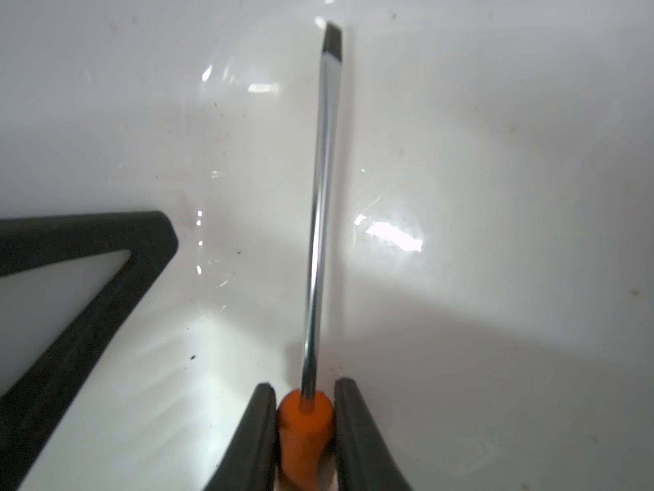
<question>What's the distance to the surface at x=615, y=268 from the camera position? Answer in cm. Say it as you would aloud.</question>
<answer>Seven centimetres.</answer>
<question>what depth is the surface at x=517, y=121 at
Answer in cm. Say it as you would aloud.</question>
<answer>Seven centimetres.</answer>
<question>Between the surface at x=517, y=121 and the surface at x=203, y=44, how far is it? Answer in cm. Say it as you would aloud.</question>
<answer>Eight centimetres.</answer>
